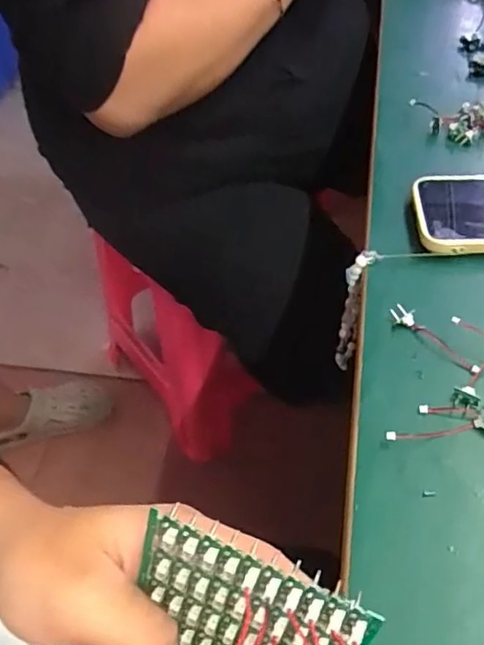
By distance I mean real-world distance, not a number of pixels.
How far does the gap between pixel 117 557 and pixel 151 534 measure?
0.026 meters

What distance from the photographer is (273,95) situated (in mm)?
646

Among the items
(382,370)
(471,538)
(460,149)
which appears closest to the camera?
(471,538)

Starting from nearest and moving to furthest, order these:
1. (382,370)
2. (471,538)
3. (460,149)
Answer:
(471,538) < (382,370) < (460,149)

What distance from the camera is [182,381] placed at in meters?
1.025

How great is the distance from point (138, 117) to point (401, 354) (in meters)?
0.348

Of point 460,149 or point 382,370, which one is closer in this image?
point 382,370

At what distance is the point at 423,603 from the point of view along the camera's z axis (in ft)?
0.806

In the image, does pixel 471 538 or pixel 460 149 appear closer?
pixel 471 538

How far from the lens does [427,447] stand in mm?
298

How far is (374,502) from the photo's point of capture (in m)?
0.283

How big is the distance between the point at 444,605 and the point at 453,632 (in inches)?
0.45

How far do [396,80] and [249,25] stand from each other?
17.0cm

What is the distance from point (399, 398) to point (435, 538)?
0.281 feet

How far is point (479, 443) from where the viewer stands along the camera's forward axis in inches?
11.75

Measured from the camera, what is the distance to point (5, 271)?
153.2cm

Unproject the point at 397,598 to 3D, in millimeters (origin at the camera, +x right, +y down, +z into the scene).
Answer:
(72, 128, 248)

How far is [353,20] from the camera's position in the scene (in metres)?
0.607

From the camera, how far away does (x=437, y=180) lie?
438mm

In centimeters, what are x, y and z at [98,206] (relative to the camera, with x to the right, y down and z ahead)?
(-16.6, -13.5, 71.3)

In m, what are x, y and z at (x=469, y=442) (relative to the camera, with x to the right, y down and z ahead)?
(0.126, 0.067, 0.299)

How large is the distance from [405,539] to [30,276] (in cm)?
141.1
